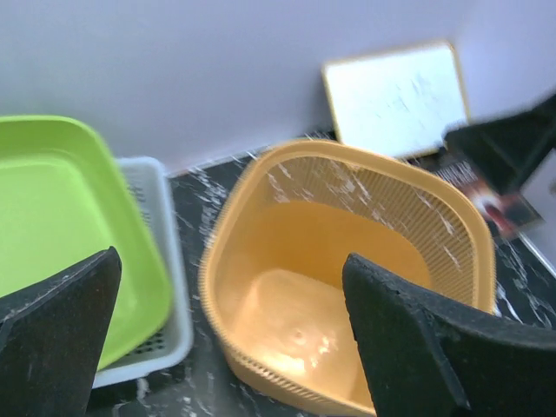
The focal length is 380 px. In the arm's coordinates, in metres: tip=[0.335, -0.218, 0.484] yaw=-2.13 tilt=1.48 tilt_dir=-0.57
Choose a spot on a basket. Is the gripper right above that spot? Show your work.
Basket: pixel (327, 201)
Going straight down, the gripper lands at: (218, 410)
Offset right in the picture ≈ 0.128 m
Offset up in the picture ≈ 0.210 m
Picture right, in the arm's axes = (cos(yaw), sin(yaw)) = (cos(-2.13), sin(-2.13)) = (-0.531, -0.848)
Picture up, in the arm's axes = (-sin(yaw), cos(yaw)) = (0.848, -0.531)
Move = offset right × picture right + offset up × picture up = 0.128 × (-0.531, -0.848) + 0.210 × (0.848, -0.531) = (0.110, -0.220) m
New position = tip + move = (0.335, -0.218) + (0.110, -0.220) = (0.445, -0.438) m
Length of the move = √(0.110² + (-0.220)²) = 0.246 m
Lined up (within 0.02 m)? 0.246 ≥ 0.02, so no
